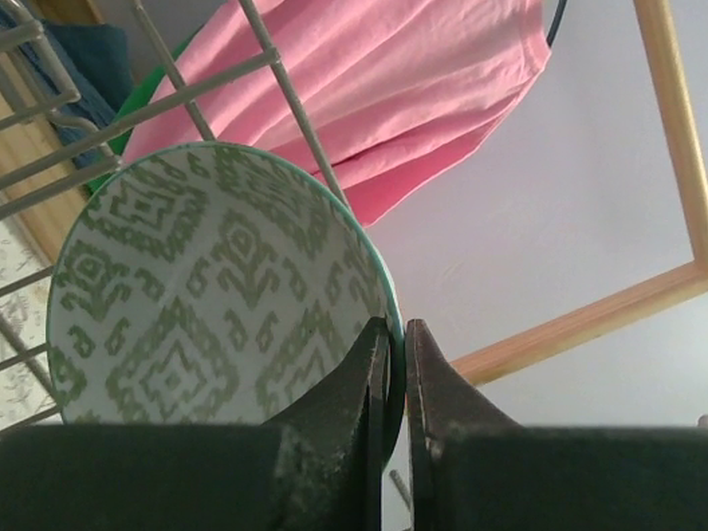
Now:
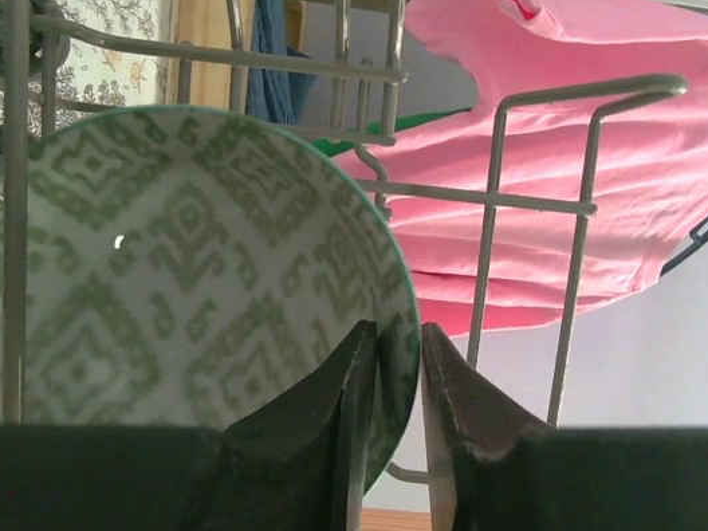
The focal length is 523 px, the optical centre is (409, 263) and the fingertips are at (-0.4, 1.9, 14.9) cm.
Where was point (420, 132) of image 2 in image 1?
[194, 48]
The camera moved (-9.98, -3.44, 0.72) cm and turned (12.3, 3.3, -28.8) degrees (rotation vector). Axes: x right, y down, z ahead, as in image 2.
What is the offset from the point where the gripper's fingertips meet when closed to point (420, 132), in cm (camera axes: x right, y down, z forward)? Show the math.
In image 1: (194, 48)
Lens distortion: small
Without the rotation = (194, 48) rotated by (-12.3, -3.3, 28.8) degrees = (275, 86)
Shift in x = 275 - 420 = -145 px
Pixels from centre = 275 - 409 = -134 px
Depth = (focal length * move right - pixels from centre * move ahead) / shift = (523 * (-9.98) - (-134) * 0.72) / (-145) = (-5219.54 - (-96.48)) / (-145) = -5123.06 / (-145) = 35.3 cm
Right of the camera = (x - centre x) * depth / focal length = (420 - 409) * 35.3 / 523 = 0.7 cm
Down from the camera = (y - centre y) * depth / focal length = (132 - 263) * 35.3 / 523 = -8.8 cm
Offset = (right, down, depth) - fingertips = (0.7, -8.8, 35.3) - (-0.4, 1.9, 14.9) = (1.1, -10.7, 20.4) cm
Between the fingers? no
